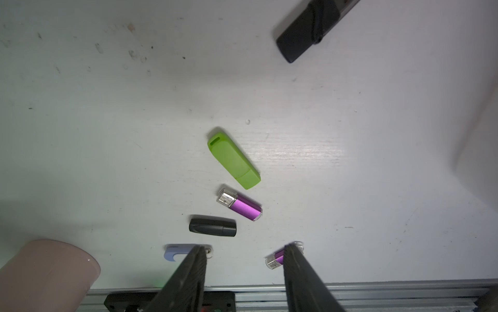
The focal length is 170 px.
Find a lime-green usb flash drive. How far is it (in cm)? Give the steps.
Pixel: (223, 148)
Edges: (212, 136), (254, 185)
Size in pixels = sqrt((254 - 212)**2 + (185 - 136)**2) = 65 px
Physical size ~ 5.7 cm
Distance = focal length * physical size / size in pixels = 170 * 5.7 / 65 = 14.9 cm
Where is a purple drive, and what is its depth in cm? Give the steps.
Pixel: (230, 199)
Edges: (218, 192), (260, 215)
Size in pixels = sqrt((260 - 218)**2 + (215 - 192)**2) = 48 px
Physical size ~ 5.0 cm
Distance = focal length * physical size / size in pixels = 170 * 5.0 / 48 = 17.7 cm
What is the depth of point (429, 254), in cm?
23.3
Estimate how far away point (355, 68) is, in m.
0.12
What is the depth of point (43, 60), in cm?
12.0
